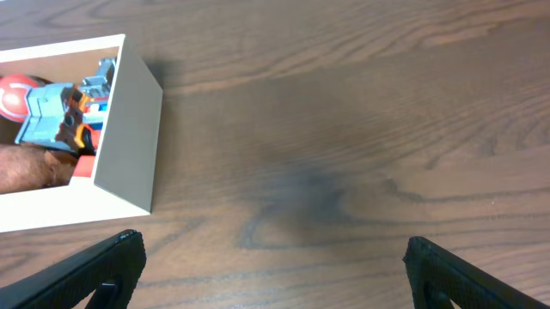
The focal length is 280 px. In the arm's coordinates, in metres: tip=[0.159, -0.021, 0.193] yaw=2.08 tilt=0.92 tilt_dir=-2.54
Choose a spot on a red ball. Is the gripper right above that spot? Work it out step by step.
Red ball: at (18, 82)
Spot straight below the gripper: (296, 285)
Error right in the image: about -0.316 m
Error up in the image: about 0.208 m
Image right, in the arm's axes = (cos(yaw), sin(yaw)) = (cos(2.08), sin(2.08)) = (-0.487, 0.873)
Image up, in the arm's axes = (-sin(yaw), cos(yaw)) = (-0.873, -0.487)
Move = error right * image right + error up * image up = -0.316 * (-0.487, 0.873) + 0.208 * (-0.873, -0.487) = (-0.028, -0.377) m
Goal = tip + move = (0.159, -0.021) + (-0.028, -0.377) = (0.131, -0.398) m
Length of the move = sqrt((-0.028)^2 + (-0.377)^2) = 0.378 m
Lined up (within 0.02 m)? 0.378 >= 0.02, so no
